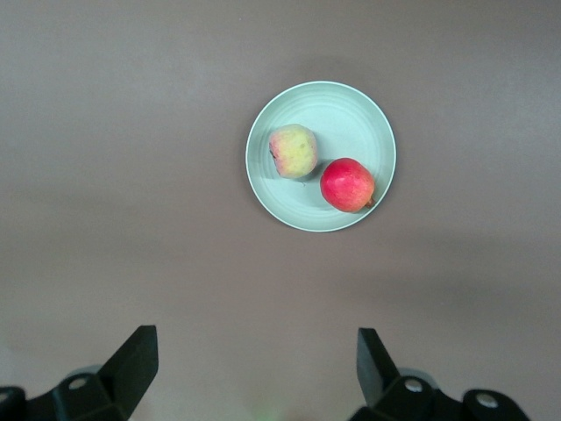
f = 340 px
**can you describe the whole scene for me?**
a pale green plate sits on a smooth gray-brown surface, holding a yellowish-green fruit with a pink blush and a red one that looks like a pomegranate. two black gripper fingers poke in from the bottom corners, and the rest of the surface is empty.

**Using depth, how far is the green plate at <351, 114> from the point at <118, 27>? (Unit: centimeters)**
38.7 centimetres

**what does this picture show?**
it shows a round plate with two pieces of fruit on a plain grayish surface, with dark gripper fingers at the bottom edge.

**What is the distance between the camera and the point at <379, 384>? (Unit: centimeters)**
11.4 centimetres

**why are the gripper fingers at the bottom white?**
they're actually black, not white.

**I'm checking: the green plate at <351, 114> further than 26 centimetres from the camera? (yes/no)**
yes

